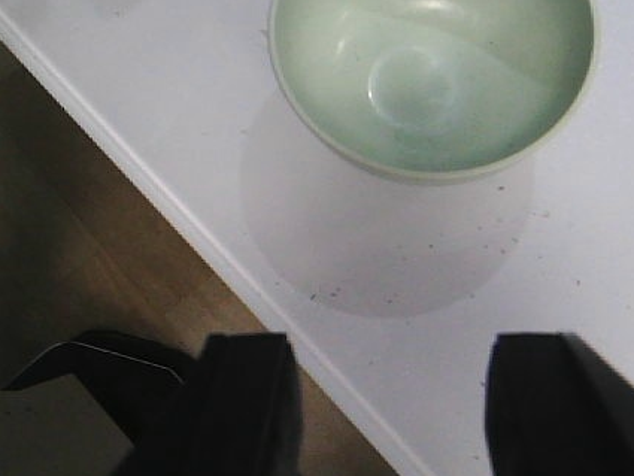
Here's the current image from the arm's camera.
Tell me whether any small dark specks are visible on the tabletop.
Yes, there are several.

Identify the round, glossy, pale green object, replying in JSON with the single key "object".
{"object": "bowl"}

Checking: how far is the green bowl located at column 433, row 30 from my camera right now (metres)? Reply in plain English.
About 0.335 m.

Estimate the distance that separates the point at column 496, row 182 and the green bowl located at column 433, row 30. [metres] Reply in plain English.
I'd say 0.077 m.

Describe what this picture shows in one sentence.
An empty pale green bowl sits on a speckled white tabletop, with dark gripper fingers blurred at the bottom and a brown floor visible past the table's edge.

